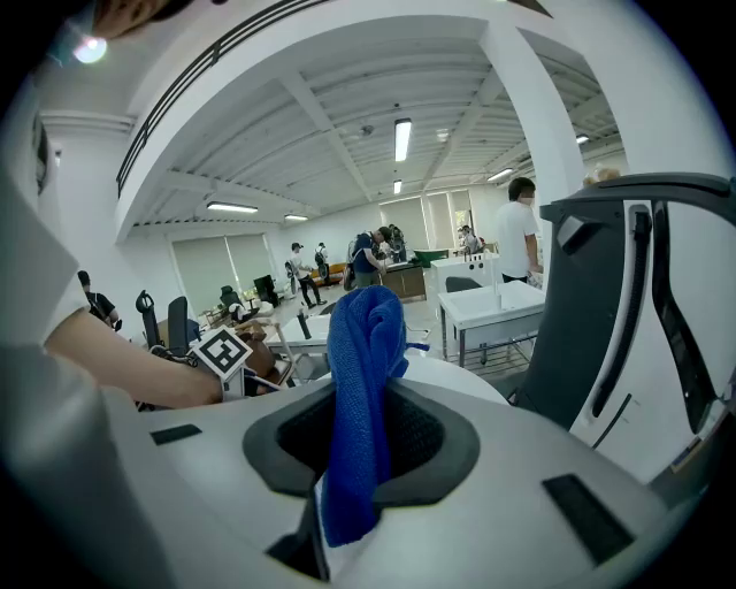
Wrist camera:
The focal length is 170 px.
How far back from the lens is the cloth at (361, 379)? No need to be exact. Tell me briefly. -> The range from the camera to the cloth at (361, 379) is 9 centimetres.
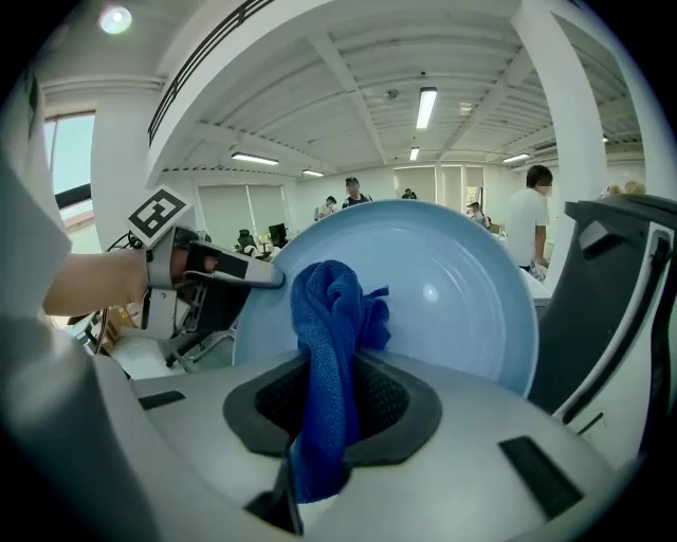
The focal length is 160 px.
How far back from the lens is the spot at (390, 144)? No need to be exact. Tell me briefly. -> The range from the camera to the spot at (390, 144) is 336 centimetres.
